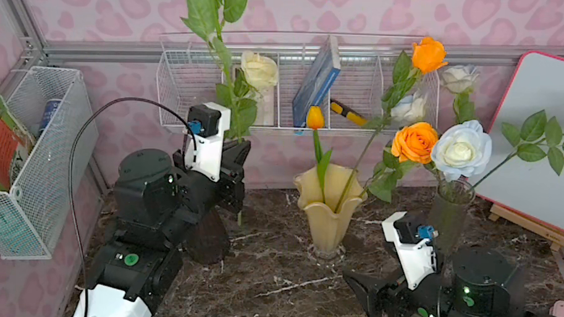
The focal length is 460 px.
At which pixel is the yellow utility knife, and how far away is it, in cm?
(340, 107), 99.7 cm
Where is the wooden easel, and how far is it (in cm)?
(557, 240), 107.3 cm
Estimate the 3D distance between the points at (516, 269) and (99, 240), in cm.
97.3
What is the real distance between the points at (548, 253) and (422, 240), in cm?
70.0
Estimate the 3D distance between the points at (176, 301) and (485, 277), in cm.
71.6
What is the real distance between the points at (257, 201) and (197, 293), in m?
0.305
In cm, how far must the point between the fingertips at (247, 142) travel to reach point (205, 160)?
10.6
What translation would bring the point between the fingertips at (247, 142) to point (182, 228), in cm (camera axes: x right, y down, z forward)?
-6.6, 12.4, -11.3
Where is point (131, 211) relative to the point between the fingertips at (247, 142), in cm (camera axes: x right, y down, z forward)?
-10.5, 10.6, -17.6
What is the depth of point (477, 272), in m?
0.484
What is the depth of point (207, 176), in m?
0.592
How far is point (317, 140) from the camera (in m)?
0.933
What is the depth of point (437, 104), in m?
0.917
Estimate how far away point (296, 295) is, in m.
1.025
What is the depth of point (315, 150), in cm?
93.2
